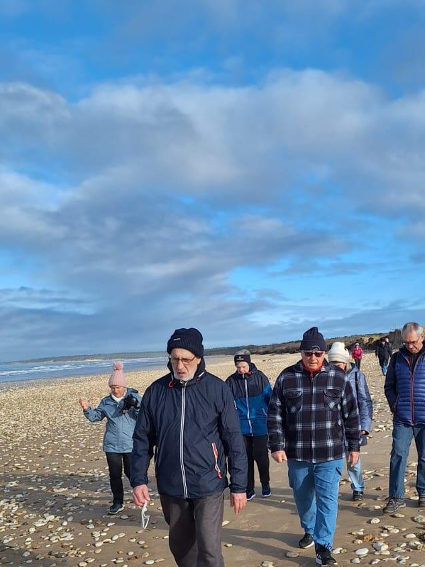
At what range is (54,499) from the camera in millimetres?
12177

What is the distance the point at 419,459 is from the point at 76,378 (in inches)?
2426

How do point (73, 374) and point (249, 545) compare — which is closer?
point (249, 545)

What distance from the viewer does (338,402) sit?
271 inches

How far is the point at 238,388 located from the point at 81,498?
457cm

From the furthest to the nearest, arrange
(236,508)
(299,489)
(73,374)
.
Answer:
1. (73,374)
2. (299,489)
3. (236,508)

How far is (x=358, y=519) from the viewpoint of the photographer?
8213mm

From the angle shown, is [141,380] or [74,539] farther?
[141,380]

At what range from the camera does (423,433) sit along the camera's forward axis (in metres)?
8.39

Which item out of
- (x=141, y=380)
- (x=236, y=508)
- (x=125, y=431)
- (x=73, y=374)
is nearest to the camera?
(x=236, y=508)

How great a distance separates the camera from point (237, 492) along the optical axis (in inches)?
224

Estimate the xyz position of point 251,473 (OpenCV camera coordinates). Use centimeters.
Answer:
(67, 337, 967)

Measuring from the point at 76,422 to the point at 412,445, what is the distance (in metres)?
16.0

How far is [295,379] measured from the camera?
23.0 feet

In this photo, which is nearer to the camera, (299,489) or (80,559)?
(299,489)

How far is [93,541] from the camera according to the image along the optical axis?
9.05 meters

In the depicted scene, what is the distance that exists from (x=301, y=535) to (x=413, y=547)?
1897mm

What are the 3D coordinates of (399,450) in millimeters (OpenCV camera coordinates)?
(2882, 2604, 8303)

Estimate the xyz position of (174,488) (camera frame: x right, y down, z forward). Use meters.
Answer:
(-0.38, 2.06, 5.53)

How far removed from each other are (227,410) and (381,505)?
452 centimetres

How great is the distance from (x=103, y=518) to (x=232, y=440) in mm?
5687

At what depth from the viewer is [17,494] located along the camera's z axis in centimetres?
1293

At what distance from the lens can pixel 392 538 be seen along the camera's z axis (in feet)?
23.4
